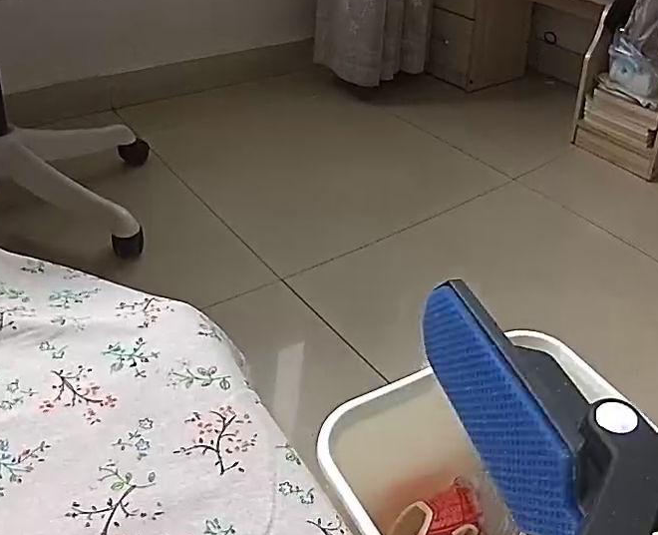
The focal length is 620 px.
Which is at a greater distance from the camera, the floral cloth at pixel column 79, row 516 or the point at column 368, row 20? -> The point at column 368, row 20.
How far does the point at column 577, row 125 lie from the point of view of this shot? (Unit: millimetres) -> 1400mm.
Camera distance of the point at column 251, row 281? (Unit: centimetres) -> 94.9cm.
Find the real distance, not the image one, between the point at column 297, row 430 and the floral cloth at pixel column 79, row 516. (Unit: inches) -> 16.4in.
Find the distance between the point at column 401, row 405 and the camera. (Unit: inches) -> 17.6in.
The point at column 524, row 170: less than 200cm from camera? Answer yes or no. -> Yes.
